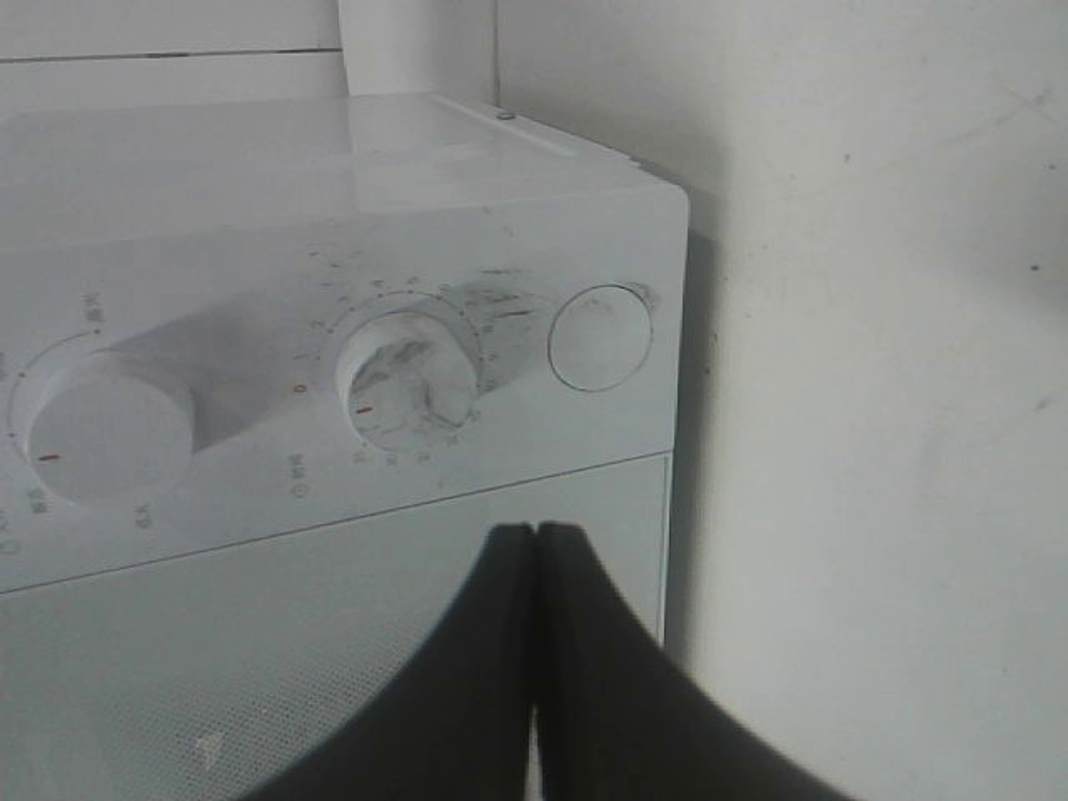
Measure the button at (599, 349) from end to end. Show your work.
Actual span ≈ 3.5 cm
Endpoints: (599, 286), (599, 391)
Apparent span = 391 - 286 = 105 px
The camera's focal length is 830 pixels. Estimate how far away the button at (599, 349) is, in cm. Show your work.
Distance from the camera = focal length × actual span / apparent span = 830 × 3.5 / 105 = 27.7 cm
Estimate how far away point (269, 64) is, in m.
0.947
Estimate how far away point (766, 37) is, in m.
0.236
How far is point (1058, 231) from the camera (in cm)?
16.1
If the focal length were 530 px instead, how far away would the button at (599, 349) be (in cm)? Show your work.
Distance from the camera = focal length × actual span / apparent span = 530 × 3.5 / 105 = 17.7 cm
